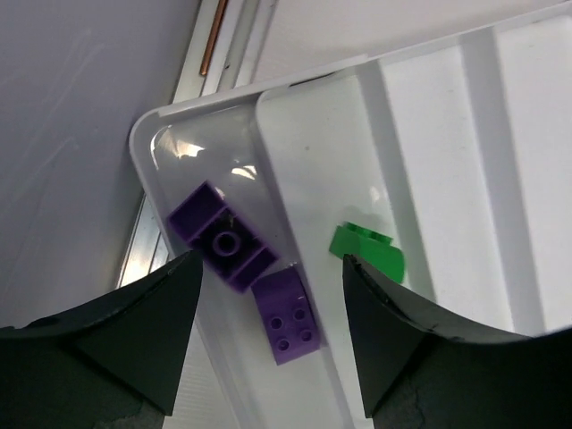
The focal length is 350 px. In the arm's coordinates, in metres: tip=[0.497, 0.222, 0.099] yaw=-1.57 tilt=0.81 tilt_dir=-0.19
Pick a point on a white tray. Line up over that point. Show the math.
White tray: pixel (429, 179)
Spot straight below the gripper: (259, 240)
Offset right in the image: about 0.128 m
Offset up in the image: about 0.036 m
Image right, in the arm's axes = (cos(yaw), sin(yaw)) = (cos(-1.57), sin(-1.57)) = (0.001, -1.000)
Image up, in the arm's axes = (-sin(yaw), cos(yaw)) = (1.000, 0.001)
Move = offset right * image right + offset up * image up = 0.128 * (0.001, -1.000) + 0.036 * (1.000, 0.001) = (0.036, -0.128) m
Goal = tip + move = (0.497, 0.222) + (0.036, -0.128) = (0.533, 0.094) m
Distance to move = sqrt(0.036^2 + (-0.128)^2) = 0.133 m
Already lined up (within 0.02 m)? 0.133 >= 0.02, so no
